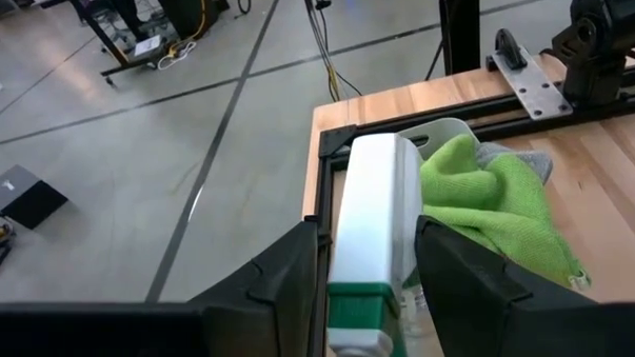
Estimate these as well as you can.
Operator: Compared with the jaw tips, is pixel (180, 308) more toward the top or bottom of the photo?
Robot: Pixel (180, 308) is nearer the bottom of the photo than the jaw tips.
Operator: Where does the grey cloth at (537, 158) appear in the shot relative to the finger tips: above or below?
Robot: In the shot, the grey cloth at (537, 158) is above the finger tips.
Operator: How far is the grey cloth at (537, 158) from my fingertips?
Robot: 269 mm in a straight line.
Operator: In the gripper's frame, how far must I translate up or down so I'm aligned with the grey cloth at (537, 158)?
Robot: Move 41 mm down.
